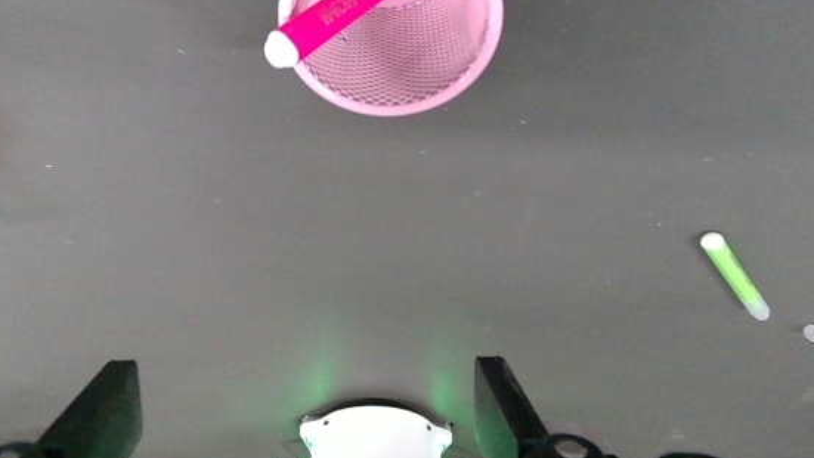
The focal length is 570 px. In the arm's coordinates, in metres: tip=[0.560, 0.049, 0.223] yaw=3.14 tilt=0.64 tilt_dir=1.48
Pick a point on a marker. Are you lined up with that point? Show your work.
Marker: at (349, 3)
Where the gripper would land, going straight down: (350, 24)
Gap right in the image ≈ 0.005 m
Gap up in the image ≈ 0.052 m
Image right, in the arm's axes = (cos(yaw), sin(yaw)) = (cos(3.14), sin(3.14)) = (-1.000, 0.002)
Image up, in the arm's axes = (-sin(yaw), cos(yaw)) = (-0.002, -1.000)
Move = gap right * image right + gap up * image up = 0.005 * (-1.000, 0.002) + 0.052 * (-0.002, -1.000) = (-0.005, -0.052) m
Target = tip + move = (0.560, 0.049) + (-0.005, -0.052) = (0.555, -0.003) m
Distance to move = sqrt((-0.005)^2 + (-0.052)^2) = 0.052 m
Lined up (within 0.02 m)? 0.052 >= 0.02, so no
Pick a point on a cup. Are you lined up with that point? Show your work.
Cup: at (438, 40)
Where the gripper would land, going straight down: (350, 24)
Gap right in the image ≈ 0.046 m
Gap up in the image ≈ 0.019 m (measured in the arm's xy plane; from this camera angle, the point appears below the landing spot)
Image right, in the arm's axes = (cos(yaw), sin(yaw)) = (cos(3.14), sin(3.14)) = (-1.000, 0.002)
Image up, in the arm's axes = (-sin(yaw), cos(yaw)) = (-0.002, -1.000)
Move = gap right * image right + gap up * image up = 0.046 * (-1.000, 0.002) + 0.019 * (-0.002, -1.000) = (-0.046, -0.019) m
Target = tip + move = (0.560, 0.049) + (-0.046, -0.019) = (0.514, 0.030) m
Distance to move = sqrt((-0.046)^2 + (-0.019)^2) = 0.050 m
Lined up (within 0.02 m)? 0.050 >= 0.02, so no
